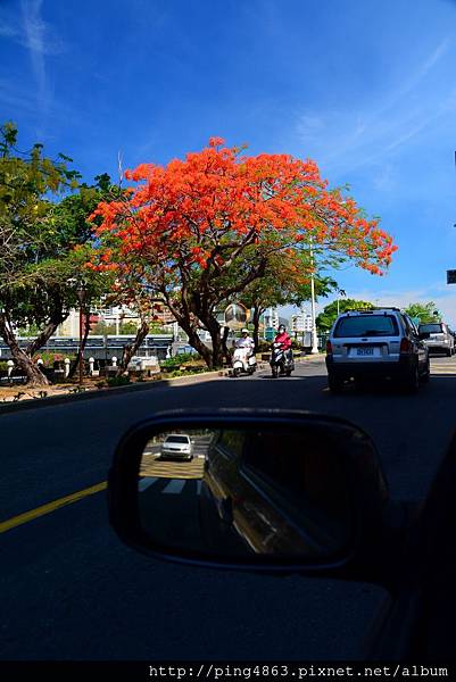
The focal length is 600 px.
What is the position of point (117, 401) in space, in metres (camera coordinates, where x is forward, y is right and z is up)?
(13.68, -2.52, -1.39)

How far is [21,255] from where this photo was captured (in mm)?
20500

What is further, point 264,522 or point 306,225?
point 306,225

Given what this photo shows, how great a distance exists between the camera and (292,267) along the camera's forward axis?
25484mm

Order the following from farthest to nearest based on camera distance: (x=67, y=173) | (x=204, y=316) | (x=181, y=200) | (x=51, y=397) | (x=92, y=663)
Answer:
(x=204, y=316) > (x=181, y=200) > (x=51, y=397) > (x=67, y=173) > (x=92, y=663)

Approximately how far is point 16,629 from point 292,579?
4.75 ft

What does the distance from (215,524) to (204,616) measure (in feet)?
4.86

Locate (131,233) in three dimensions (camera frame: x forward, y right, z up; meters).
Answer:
(21.56, -3.48, 3.87)

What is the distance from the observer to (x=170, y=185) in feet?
66.2

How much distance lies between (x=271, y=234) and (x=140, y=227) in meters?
5.23

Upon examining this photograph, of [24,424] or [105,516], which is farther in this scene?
[24,424]

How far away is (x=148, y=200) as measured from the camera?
69.3ft

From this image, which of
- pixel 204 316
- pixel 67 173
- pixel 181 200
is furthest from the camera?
pixel 204 316

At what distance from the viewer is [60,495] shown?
511 cm

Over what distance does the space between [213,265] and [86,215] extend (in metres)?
5.29

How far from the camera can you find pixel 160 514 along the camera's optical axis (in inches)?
64.7

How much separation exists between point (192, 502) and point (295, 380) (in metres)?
16.8

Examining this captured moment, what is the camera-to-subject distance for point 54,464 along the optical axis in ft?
21.4

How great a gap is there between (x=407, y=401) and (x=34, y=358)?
19543mm

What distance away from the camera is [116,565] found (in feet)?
11.4

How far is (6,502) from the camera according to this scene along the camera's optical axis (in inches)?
192

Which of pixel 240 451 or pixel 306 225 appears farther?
pixel 306 225

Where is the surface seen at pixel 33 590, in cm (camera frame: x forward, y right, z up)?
(309, -100, -129)
